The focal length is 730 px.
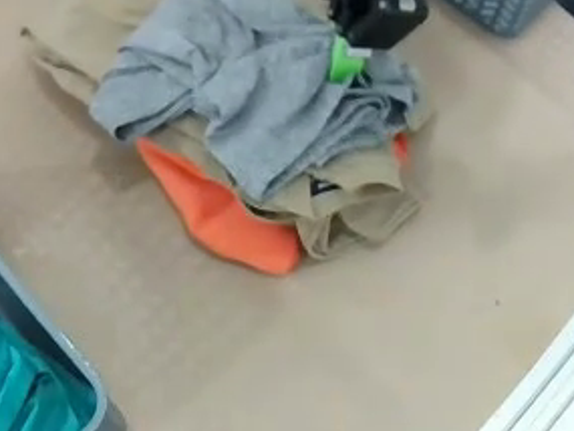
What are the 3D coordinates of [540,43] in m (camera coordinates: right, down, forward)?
(0.233, -0.158, 0.629)

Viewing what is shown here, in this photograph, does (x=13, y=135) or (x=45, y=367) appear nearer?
(x=45, y=367)

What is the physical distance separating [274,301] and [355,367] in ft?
0.25

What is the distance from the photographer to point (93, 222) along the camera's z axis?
54.6 centimetres

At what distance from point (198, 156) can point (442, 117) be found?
0.699ft

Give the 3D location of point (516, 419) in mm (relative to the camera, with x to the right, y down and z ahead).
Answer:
(220, 187, 646)

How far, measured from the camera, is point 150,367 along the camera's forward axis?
50.5cm

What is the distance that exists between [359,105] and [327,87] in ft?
0.08

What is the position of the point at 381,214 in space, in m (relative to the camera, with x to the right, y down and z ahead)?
(0.073, -0.001, 0.555)

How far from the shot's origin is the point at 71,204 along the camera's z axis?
0.55 m

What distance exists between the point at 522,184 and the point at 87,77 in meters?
0.35

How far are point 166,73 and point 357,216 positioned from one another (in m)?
0.18

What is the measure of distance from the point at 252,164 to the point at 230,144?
22 millimetres

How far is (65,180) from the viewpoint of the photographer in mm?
559

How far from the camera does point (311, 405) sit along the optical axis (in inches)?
19.68

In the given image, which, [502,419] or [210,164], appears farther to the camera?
[502,419]

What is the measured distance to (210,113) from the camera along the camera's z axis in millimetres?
484

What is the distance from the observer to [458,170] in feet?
1.89

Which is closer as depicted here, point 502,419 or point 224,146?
point 224,146

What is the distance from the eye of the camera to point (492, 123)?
23.36 inches

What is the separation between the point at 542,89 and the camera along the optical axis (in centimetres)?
60.9
